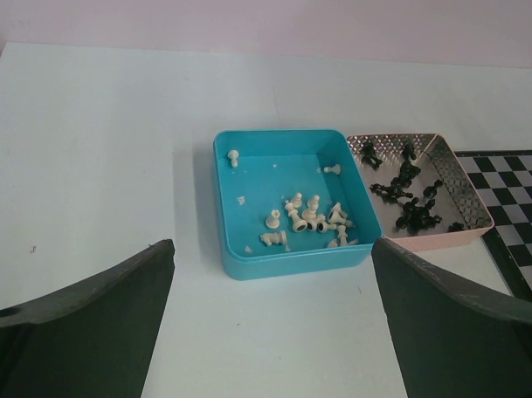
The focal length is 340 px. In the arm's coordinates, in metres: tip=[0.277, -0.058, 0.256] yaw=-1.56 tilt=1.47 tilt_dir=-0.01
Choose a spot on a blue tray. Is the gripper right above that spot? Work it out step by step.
Blue tray: pixel (283, 162)
Spot straight below the gripper: (237, 348)
Gap right in the image ≈ 0.053 m
Gap up in the image ≈ 0.256 m
Image right, in the arm's axes = (cos(yaw), sin(yaw)) = (cos(-1.56), sin(-1.56)) = (0.011, -1.000)
Image up, in the arm's axes = (-sin(yaw), cos(yaw)) = (1.000, 0.011)
Move = gap right · image right + gap up · image up = 0.053 · (0.011, -1.000) + 0.256 · (1.000, 0.011) = (0.257, -0.050) m
Target = tip + move = (0.277, -0.058) + (0.257, -0.050) = (0.534, -0.108) m
Length of the move = √(0.257² + (-0.050)²) = 0.262 m
Lined up (within 0.02 m)? 0.262 ≥ 0.02, so no
